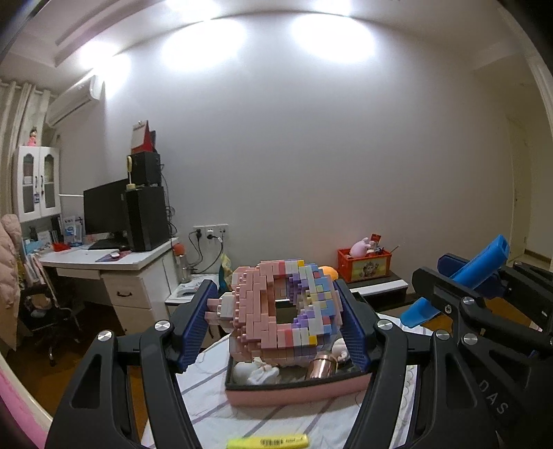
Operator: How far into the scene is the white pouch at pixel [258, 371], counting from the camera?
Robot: ~0.27m
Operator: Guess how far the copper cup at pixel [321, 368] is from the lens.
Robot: ~0.27m
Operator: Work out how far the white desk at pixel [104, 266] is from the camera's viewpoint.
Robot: ~0.87m
